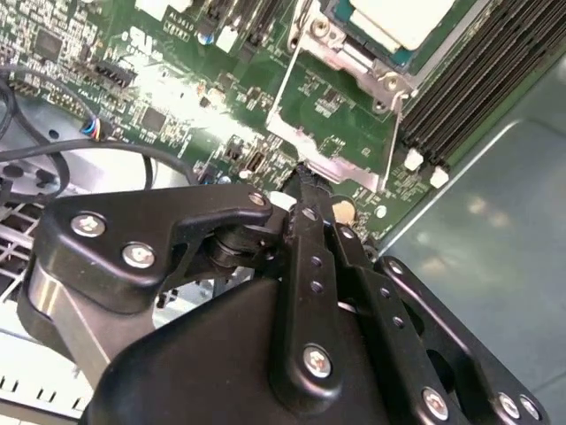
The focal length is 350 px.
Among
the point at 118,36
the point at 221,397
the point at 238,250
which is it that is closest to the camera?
the point at 221,397

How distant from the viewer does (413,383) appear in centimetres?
6.7

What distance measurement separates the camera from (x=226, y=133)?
0.197m

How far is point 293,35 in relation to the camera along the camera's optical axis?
17.0 cm

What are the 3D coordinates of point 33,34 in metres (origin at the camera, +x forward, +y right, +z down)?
(0.167, -0.120, -0.085)

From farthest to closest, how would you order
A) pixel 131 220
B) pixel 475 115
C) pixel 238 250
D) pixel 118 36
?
pixel 475 115 → pixel 118 36 → pixel 238 250 → pixel 131 220

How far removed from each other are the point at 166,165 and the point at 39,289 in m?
0.138

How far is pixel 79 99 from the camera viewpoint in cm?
17.1

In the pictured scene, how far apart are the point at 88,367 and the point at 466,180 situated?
20.3cm

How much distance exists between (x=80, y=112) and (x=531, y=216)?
248 mm

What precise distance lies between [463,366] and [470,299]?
0.200m

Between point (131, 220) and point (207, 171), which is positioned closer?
point (131, 220)

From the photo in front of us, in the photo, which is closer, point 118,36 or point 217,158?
point 118,36

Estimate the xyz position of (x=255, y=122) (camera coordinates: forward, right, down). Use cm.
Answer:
(19.4, -1.4, -4.9)

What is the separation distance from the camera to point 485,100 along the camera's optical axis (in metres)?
0.189

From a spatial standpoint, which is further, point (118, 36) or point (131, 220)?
point (118, 36)

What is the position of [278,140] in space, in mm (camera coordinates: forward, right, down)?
(200, -2, -40)

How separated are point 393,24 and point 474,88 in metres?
0.061

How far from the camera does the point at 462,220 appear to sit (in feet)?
0.623

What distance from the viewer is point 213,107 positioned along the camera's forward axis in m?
0.189

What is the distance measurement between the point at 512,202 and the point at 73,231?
0.186 metres

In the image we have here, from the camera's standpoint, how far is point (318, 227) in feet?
0.407

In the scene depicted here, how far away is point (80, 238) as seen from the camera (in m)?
0.065
